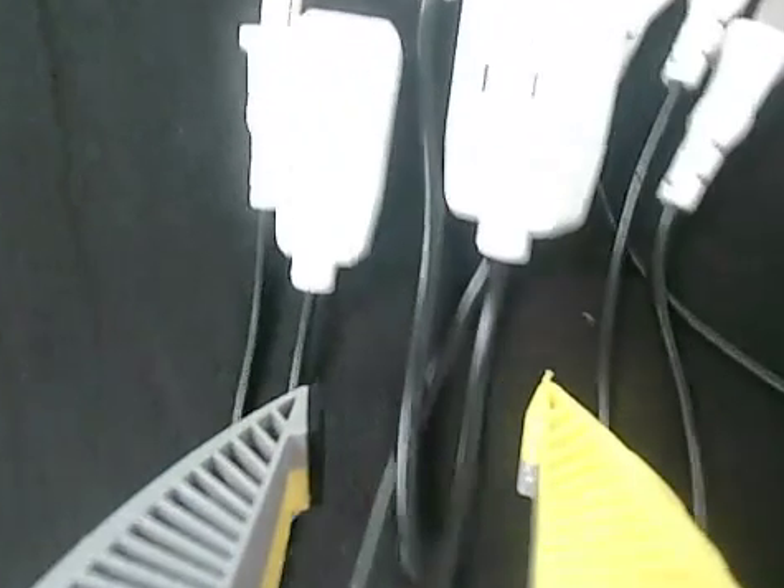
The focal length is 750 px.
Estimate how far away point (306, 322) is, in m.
0.179
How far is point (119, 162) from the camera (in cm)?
18.1
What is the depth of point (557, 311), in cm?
17.5
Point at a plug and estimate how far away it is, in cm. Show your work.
Pixel: (542, 38)
Opposite edges: (449, 106), (608, 128)
Size in the image = sqrt((608 - 449)^2 + (128 - 106)^2) = 161 px
Real size ≈ 3.4 cm
Distance = focal length * real size / size in the image = 750 * 3.4 / 161 = 15.8 cm
